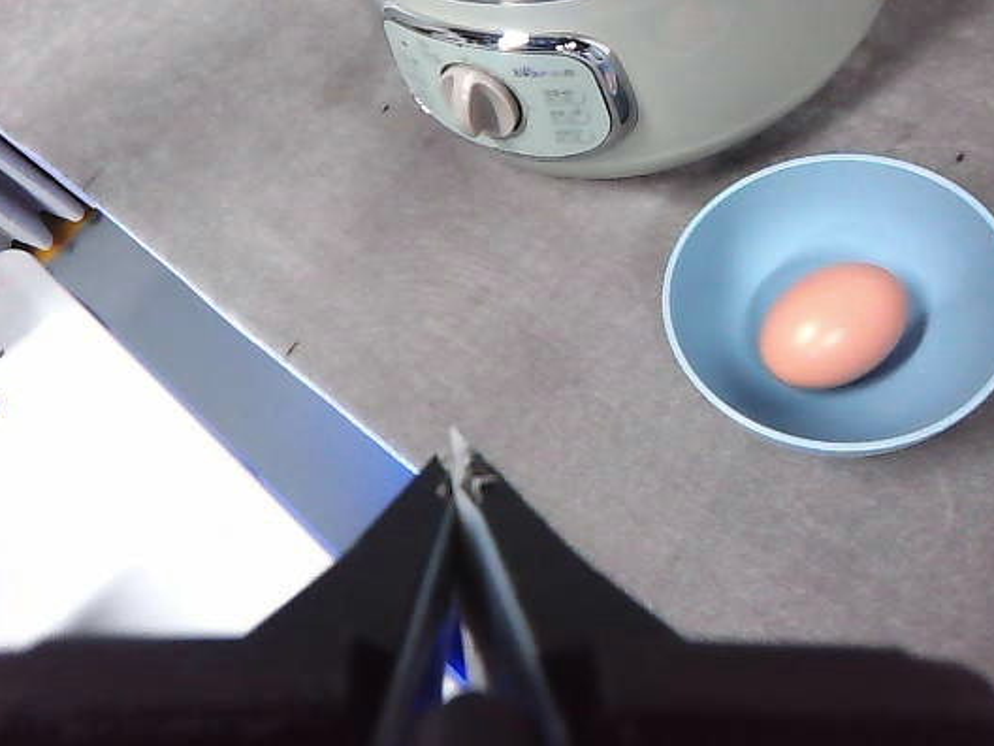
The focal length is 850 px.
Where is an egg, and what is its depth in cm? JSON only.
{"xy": [834, 326], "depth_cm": 32.2}
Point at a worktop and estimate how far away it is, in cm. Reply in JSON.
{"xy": [221, 164], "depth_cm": 53.3}
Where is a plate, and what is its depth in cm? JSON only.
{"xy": [727, 372], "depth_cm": 34.1}
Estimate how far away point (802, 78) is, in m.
0.368
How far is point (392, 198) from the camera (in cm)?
47.4
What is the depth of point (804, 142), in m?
0.404
